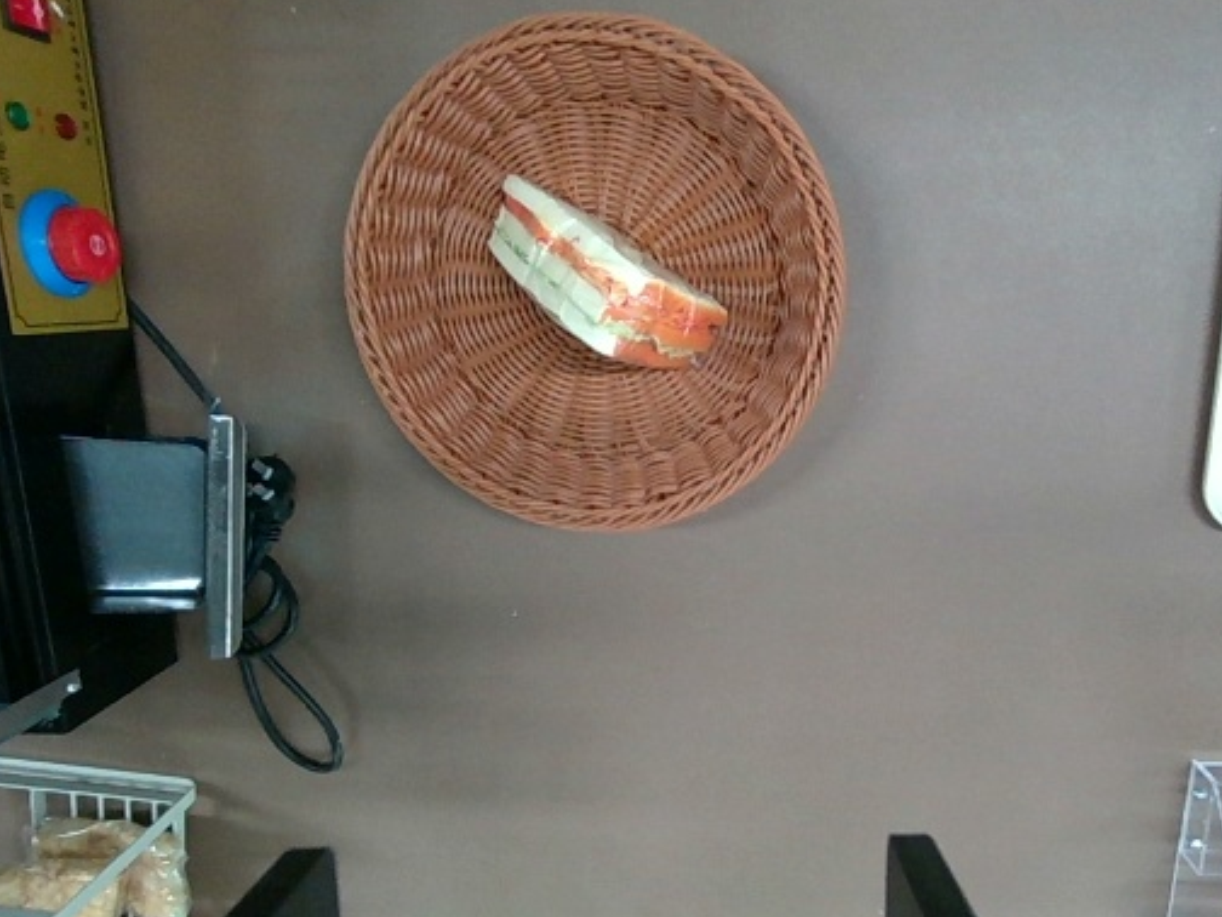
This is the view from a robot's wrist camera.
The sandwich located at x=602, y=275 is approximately 0.054 m in width.
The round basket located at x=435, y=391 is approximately 0.292 m in width.
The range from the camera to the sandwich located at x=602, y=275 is 0.481 m.
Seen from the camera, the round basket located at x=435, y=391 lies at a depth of 0.581 m.
